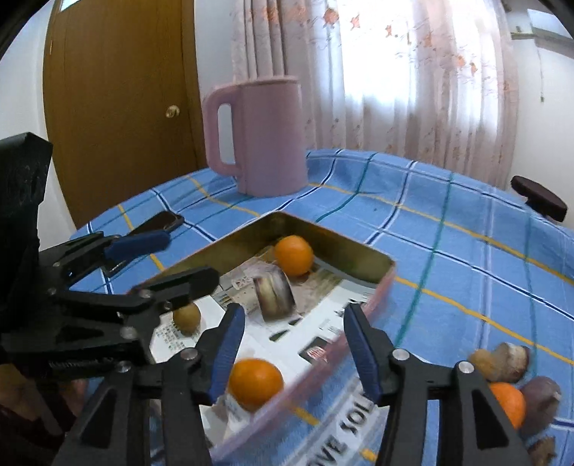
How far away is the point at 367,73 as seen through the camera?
0.913 meters

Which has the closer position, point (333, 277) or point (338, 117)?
point (333, 277)

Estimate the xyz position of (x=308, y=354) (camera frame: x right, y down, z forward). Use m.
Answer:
(0.016, 0.090, 0.156)

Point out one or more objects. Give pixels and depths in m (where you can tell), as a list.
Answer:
- wooden door [119,101]: 0.691 m
- brownish mangosteen-like fruit [187,319]: 0.171 m
- dark stool [539,199]

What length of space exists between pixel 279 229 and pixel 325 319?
0.122 metres

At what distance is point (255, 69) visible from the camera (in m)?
0.763

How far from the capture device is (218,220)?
1.135 feet

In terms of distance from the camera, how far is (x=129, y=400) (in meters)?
0.045

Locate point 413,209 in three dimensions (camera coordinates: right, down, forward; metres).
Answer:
(0.196, -0.039, 0.325)

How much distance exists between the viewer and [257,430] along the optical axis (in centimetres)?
8.8

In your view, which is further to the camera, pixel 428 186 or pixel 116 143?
pixel 116 143

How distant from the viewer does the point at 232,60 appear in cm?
71.3

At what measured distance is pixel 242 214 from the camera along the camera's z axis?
35.7cm

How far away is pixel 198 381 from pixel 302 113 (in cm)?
41.6

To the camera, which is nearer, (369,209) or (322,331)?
(322,331)

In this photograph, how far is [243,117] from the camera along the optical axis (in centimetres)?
35.4

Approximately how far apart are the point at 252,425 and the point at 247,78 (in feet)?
3.283

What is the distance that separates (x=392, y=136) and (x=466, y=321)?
1184mm
